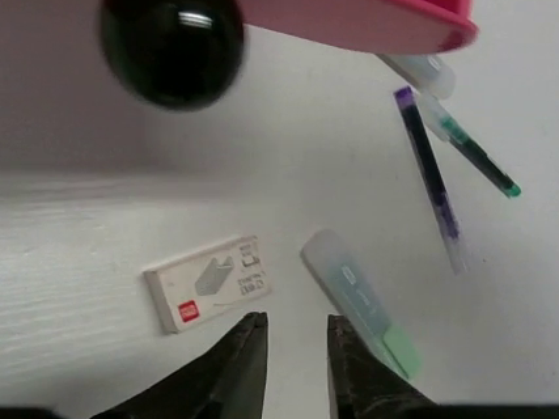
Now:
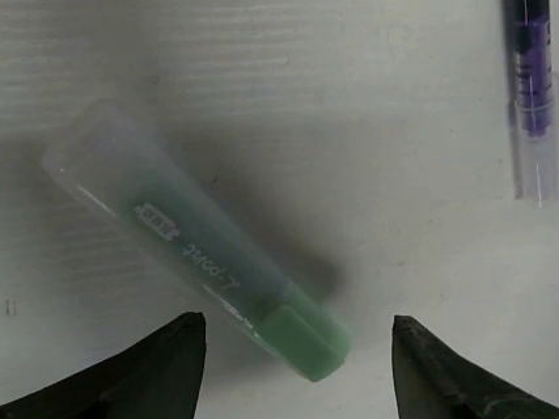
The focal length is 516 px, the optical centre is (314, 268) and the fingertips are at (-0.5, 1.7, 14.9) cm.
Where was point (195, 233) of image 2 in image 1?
[362, 284]
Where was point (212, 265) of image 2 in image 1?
[367, 300]
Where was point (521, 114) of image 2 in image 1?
[446, 230]
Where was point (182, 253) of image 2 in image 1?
[356, 292]
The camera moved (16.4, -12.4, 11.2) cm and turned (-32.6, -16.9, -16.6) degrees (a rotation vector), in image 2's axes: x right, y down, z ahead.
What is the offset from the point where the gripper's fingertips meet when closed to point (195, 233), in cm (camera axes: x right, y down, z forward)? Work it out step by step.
Match in image 1: (362, 284)
Lens distortion: small
With the camera's turn undone = (362, 284) rotated by (32.6, 16.9, 16.6) degrees = (590, -5)
Disparity in x = 590 - 195 = 395 px
Pixels from centre = 590 - 314 = 276 px
Depth = (focal length * move right - pixels from centre * move ahead) / disparity = (516 * 16.4 - 276 * 11.2) / 395 = (8462.4 - 3091.2) / 395 = 5371.2 / 395 = 13.6 cm
Right of the camera = (x - centre x) * depth / focal length = (195 - 314) * 13.6 / 516 = -3.1 cm
Down from the camera = (y - centre y) * depth / focal length = (233 - 268) * 13.6 / 516 = -0.9 cm
From the fingertips = (right, down, depth) - fingertips = (-3.1, -0.9, 13.6) - (-0.5, 1.7, 14.9) = (-2.6, -2.6, -1.3) cm
Is that point where the fingertips would close? no
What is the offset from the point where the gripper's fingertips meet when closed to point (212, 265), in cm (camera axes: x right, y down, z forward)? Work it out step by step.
Match in image 1: (367, 300)
Lens distortion: small
With the camera's turn undone = (367, 300) rotated by (32.6, 16.9, 16.6) degrees = (587, 18)
Disparity in x = 587 - 212 = 375 px
Pixels from centre = 587 - 314 = 273 px
Depth = (focal length * move right - pixels from centre * move ahead) / disparity = (516 * 16.4 - 273 * 11.2) / 375 = (8462.4 - 3057.6) / 375 = 5404.8 / 375 = 14.4 cm
Right of the camera = (x - centre x) * depth / focal length = (212 - 314) * 14.4 / 516 = -2.8 cm
Down from the camera = (y - centre y) * depth / focal length = (265 - 268) * 14.4 / 516 = -0.1 cm
From the fingertips = (right, down, depth) - fingertips = (-2.8, -0.1, 14.4) - (-0.5, 1.7, 14.9) = (-2.3, -1.8, -0.5) cm
Is that point where the fingertips would close? maybe
